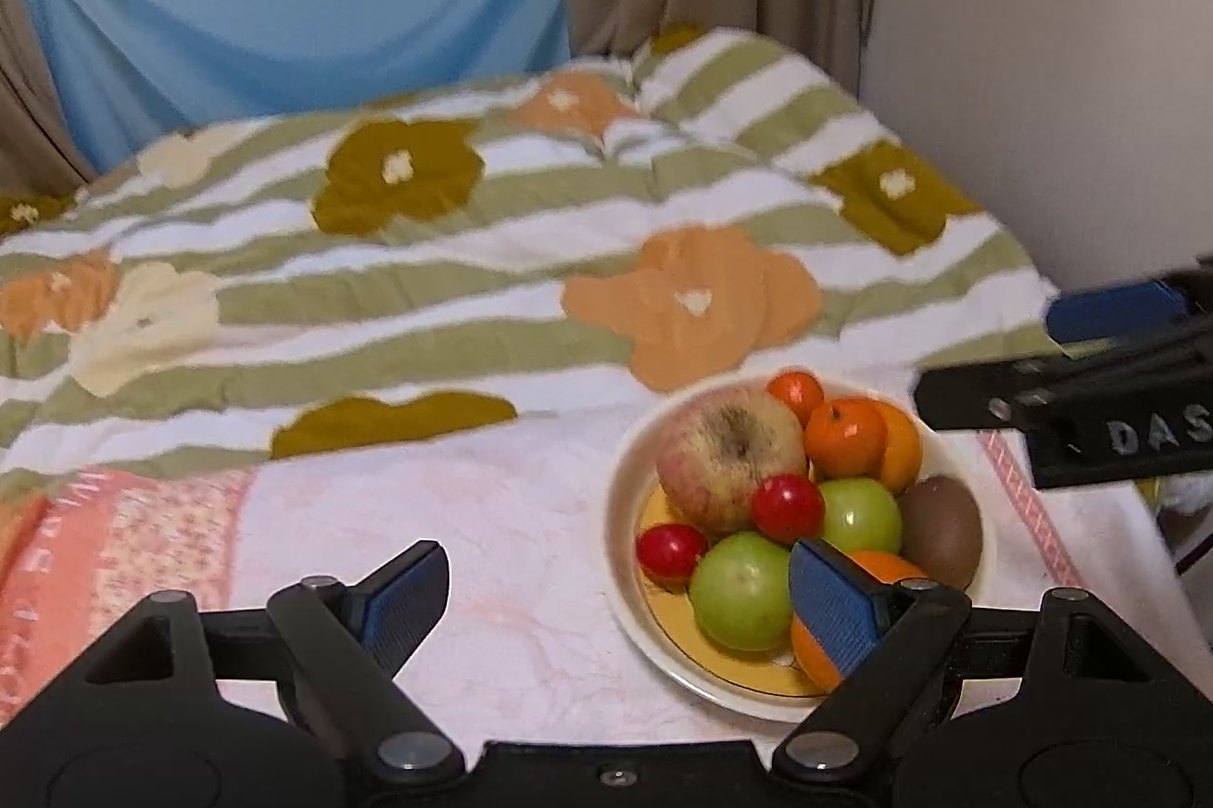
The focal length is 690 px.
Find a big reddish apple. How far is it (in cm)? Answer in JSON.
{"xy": [729, 461], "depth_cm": 30.7}
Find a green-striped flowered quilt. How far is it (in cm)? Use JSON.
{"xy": [447, 271], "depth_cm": 78.5}
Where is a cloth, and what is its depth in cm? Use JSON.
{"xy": [493, 522], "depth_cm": 36.0}
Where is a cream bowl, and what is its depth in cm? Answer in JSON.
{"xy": [623, 494], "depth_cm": 34.4}
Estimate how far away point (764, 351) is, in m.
0.708
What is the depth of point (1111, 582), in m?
0.309
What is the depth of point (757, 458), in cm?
31.0
